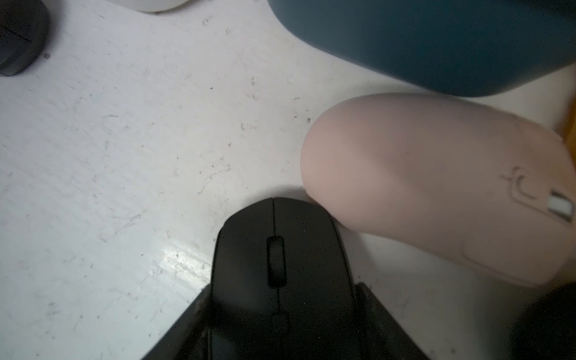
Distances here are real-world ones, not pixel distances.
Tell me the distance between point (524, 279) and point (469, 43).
about 0.077 m

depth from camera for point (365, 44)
about 0.085 m

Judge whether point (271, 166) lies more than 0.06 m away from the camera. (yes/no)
yes

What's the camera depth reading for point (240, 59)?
about 0.112 m

